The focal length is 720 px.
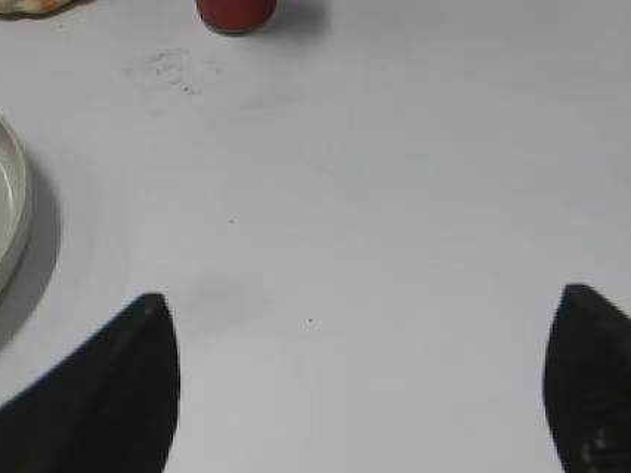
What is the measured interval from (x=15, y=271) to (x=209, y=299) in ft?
0.34

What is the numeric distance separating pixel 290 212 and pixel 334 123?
7.1 cm

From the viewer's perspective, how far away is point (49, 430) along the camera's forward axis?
0.08m

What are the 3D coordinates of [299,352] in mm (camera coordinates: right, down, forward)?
(-8, 56, 357)

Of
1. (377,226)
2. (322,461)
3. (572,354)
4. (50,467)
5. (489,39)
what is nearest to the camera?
(50,467)

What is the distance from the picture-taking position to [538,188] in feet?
1.32

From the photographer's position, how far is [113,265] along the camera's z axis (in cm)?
39.7

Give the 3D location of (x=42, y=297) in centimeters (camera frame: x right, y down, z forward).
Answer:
(-13.9, 3.1, 38.9)

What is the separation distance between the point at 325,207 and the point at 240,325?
8.4 centimetres

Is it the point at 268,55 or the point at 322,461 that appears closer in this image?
the point at 322,461

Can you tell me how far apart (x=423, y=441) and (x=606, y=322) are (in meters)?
0.24

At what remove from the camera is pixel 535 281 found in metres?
0.37

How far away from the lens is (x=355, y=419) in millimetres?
335

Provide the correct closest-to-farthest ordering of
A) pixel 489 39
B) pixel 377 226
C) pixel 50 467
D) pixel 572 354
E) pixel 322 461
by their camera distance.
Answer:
pixel 50 467 < pixel 572 354 < pixel 322 461 < pixel 377 226 < pixel 489 39

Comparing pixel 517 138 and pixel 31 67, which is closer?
pixel 517 138

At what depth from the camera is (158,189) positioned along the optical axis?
16.70 inches

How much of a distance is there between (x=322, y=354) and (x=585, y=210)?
0.542 ft

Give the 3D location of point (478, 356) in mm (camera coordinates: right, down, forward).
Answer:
(78, 58, 347)

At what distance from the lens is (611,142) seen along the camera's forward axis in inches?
16.38

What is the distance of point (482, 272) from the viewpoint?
373 mm

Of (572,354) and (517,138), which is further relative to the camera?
(517,138)

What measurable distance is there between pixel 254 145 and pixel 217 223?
0.196 ft

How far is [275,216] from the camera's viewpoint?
0.41 metres
